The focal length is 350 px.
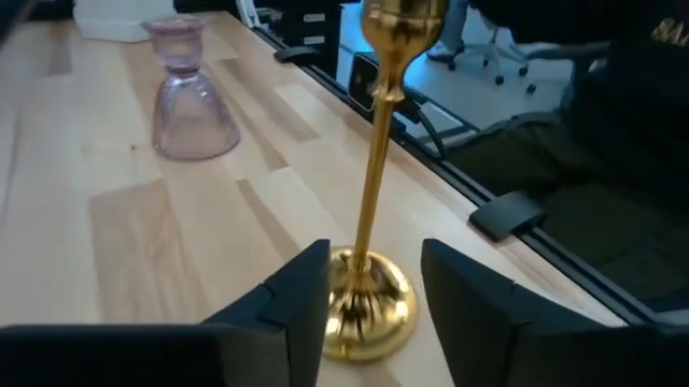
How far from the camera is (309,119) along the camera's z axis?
0.342 m

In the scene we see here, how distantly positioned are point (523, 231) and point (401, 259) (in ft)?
0.315

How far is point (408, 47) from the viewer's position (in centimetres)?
9.5

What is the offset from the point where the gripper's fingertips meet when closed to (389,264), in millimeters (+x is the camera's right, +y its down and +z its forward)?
(14, 19, 86)

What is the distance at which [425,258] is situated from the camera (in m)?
0.099

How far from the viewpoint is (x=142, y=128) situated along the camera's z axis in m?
0.308

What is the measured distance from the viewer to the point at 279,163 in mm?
284

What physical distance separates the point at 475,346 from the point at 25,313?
0.214 meters

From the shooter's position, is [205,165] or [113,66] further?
[113,66]

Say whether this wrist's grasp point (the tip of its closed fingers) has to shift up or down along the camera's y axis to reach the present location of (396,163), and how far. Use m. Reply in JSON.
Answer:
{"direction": "up", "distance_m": 0.047}

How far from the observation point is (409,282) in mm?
203

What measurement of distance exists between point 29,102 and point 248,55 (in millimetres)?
240

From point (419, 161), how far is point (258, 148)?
0.454 ft

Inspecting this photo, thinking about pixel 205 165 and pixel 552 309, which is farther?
pixel 205 165

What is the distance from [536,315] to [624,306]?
20.4 centimetres

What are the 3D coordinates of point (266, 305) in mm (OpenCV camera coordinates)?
(-15, 20, 65)

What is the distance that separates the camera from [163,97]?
0.876 ft

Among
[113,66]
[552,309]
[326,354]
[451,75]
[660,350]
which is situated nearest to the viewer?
[660,350]

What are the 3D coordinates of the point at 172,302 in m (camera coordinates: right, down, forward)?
(-0.092, 0.056, 0.184)

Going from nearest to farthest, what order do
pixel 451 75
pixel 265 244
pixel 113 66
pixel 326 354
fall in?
1. pixel 326 354
2. pixel 265 244
3. pixel 113 66
4. pixel 451 75

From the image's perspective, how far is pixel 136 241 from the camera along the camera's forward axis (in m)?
0.212

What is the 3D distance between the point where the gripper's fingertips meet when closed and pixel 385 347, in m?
0.083

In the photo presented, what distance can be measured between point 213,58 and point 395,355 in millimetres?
422

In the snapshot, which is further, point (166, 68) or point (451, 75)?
point (451, 75)

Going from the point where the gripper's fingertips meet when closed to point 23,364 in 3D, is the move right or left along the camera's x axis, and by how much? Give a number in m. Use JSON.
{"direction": "left", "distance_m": 0.043}

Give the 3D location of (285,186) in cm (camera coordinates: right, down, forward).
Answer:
(-4.6, -0.8, 26.4)

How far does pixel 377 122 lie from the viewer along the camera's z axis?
0.114 m
